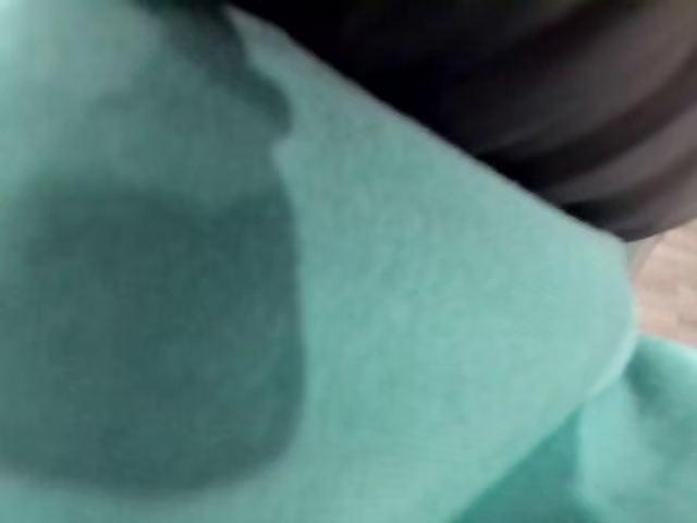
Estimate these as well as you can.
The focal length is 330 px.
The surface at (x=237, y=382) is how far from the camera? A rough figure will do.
About 44 mm
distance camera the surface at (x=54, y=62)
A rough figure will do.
About 40 mm
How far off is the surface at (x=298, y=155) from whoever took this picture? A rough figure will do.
About 47 mm
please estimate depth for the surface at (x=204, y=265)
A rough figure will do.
About 45 mm
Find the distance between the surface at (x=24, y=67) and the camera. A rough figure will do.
About 39 mm
